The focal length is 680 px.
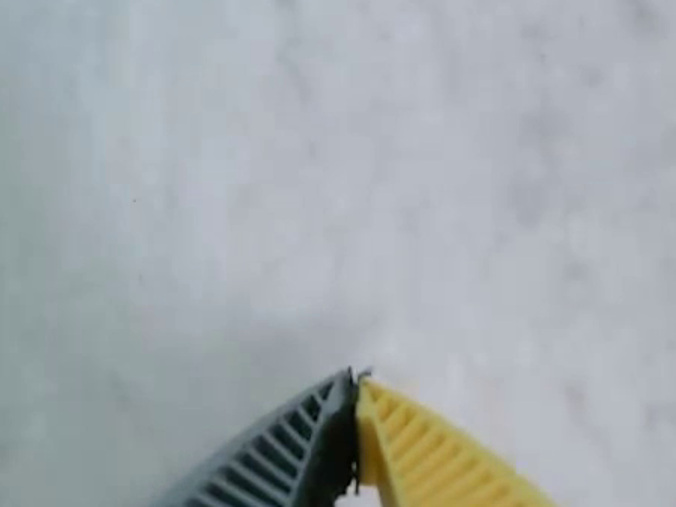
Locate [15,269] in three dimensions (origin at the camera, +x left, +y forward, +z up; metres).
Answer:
(0.070, 0.157, -0.004)

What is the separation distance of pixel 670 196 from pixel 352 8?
86 mm

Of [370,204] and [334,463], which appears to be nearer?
[334,463]

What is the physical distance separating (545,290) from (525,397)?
2.3 centimetres

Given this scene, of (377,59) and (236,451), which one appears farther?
(377,59)

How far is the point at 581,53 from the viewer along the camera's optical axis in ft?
0.510

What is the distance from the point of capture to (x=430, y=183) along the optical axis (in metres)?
0.152

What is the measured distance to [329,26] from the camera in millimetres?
163

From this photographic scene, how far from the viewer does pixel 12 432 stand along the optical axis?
14.9cm

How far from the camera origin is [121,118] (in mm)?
163

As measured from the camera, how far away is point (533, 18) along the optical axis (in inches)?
6.23

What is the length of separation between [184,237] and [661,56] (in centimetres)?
11.7

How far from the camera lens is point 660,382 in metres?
0.138

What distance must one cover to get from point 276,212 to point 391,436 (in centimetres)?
6.2

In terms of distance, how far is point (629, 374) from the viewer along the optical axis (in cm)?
13.9

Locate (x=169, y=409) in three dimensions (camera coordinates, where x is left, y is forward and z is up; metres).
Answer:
(0.035, 0.147, -0.033)

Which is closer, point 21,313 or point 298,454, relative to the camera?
point 298,454

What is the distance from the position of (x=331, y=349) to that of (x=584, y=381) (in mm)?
54

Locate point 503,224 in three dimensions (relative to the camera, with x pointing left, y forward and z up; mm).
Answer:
(-37, 149, 7)

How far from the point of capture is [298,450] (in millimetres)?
106

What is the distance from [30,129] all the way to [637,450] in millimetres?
152
